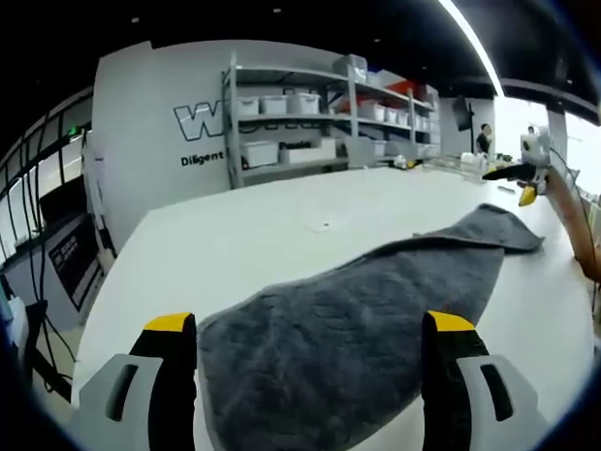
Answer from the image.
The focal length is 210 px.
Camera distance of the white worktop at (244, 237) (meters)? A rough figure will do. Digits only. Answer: 0.4
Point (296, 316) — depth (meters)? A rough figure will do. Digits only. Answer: 0.2
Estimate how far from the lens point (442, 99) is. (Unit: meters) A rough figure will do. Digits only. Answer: 3.9
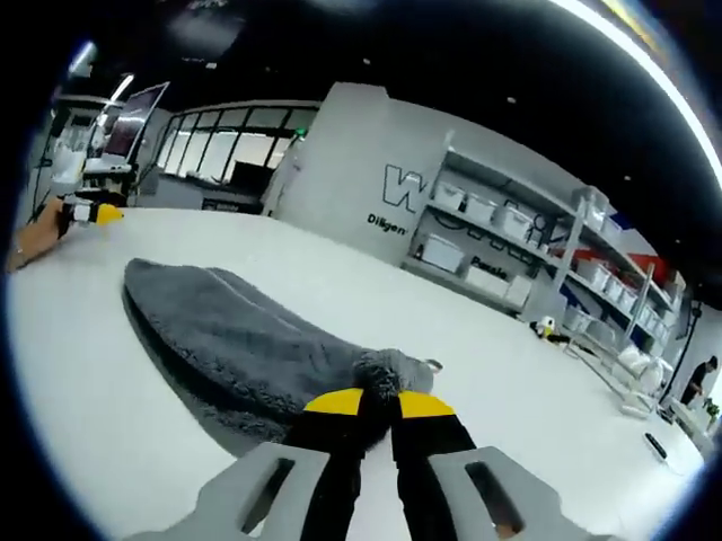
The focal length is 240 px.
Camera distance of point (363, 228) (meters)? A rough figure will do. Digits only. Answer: 2.8
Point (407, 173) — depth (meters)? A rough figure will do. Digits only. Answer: 2.6
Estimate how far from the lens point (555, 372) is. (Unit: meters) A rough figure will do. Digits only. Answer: 0.4
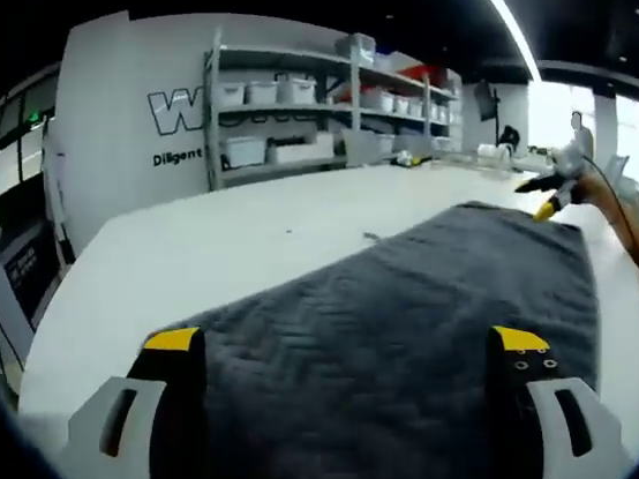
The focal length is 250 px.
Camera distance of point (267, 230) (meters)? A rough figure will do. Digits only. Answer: 0.4
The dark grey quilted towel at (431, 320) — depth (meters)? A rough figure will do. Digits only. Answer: 0.2
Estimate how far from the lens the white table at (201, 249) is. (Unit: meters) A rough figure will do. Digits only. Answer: 0.4
